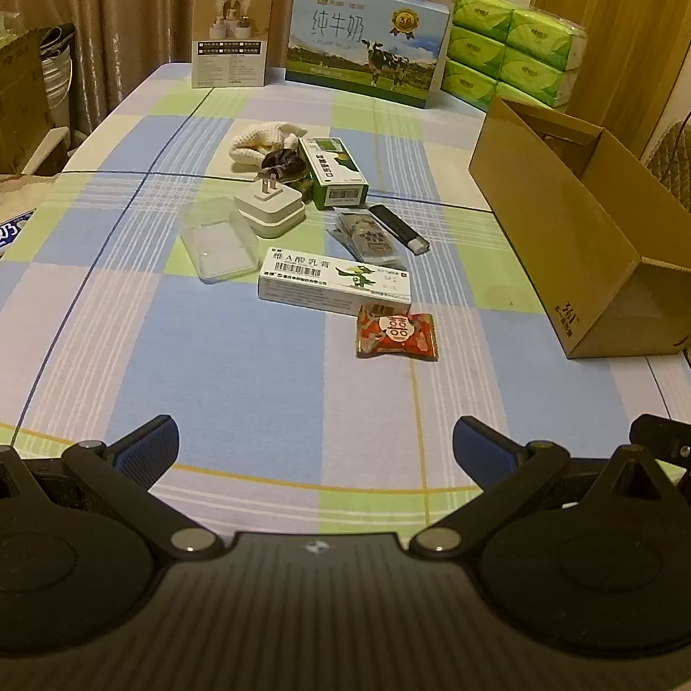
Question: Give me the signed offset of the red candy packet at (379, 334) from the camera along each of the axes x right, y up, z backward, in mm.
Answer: (48, -12, -324)

